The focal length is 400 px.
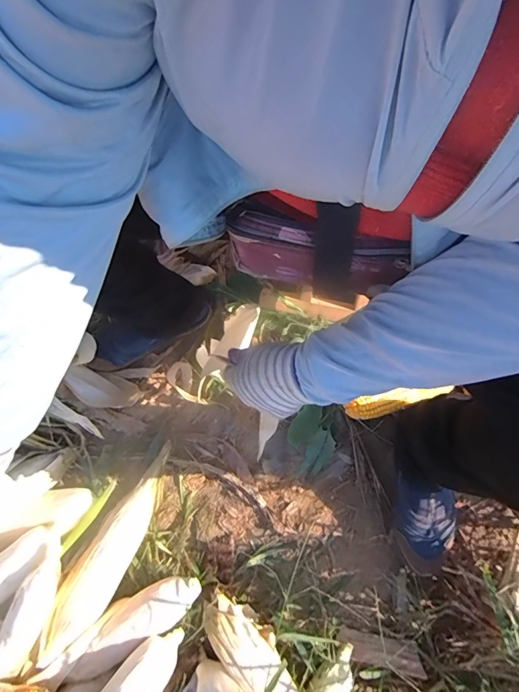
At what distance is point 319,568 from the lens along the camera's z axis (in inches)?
23.64

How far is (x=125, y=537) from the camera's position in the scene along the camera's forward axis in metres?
0.589

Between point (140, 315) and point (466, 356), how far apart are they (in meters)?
0.523

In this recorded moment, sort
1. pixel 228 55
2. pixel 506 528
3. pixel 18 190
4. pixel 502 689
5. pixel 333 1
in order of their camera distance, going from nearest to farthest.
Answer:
pixel 333 1, pixel 228 55, pixel 18 190, pixel 502 689, pixel 506 528

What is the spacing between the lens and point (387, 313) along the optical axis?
0.992 feet

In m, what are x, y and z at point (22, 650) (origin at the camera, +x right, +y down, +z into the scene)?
(-0.316, 0.405, 0.531)

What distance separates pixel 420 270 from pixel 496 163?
141mm

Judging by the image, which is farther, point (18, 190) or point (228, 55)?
point (18, 190)

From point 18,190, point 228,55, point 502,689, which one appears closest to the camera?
point 228,55

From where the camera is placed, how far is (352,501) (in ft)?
2.046

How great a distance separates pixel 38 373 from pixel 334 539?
1.646 feet

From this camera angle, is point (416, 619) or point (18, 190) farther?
point (416, 619)

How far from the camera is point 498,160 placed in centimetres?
16.1

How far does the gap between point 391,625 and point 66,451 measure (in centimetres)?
54.9

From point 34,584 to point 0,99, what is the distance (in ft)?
1.916

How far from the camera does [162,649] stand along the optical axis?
0.538m

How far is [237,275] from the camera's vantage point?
2.294ft

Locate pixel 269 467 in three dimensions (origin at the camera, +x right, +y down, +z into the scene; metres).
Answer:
(0.016, 0.195, 0.643)

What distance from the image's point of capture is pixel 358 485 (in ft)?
2.068

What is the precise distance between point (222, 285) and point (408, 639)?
0.603m

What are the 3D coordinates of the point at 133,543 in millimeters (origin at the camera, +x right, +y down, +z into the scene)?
(-189, 296, 597)

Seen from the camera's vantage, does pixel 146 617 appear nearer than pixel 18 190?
No

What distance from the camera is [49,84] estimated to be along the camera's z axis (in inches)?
7.00
